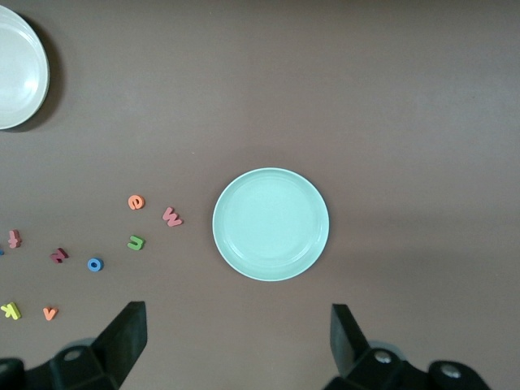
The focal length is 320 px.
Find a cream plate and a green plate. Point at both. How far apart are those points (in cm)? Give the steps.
Cream plate: pixel (16, 68), depth ≈ 53.0 cm
Green plate: pixel (270, 225), depth ≈ 55.6 cm
Gap across the image ≈ 50.8 cm
Depth gap = 55.6 − 53.0 = 2.6 cm
Straight-line distance = √(gap across the image² + depth gap²) = √(50.8² + 2.6²) = 50.9 cm
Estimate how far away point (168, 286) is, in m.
0.587
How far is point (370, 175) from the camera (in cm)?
54.2
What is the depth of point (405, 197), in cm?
54.5
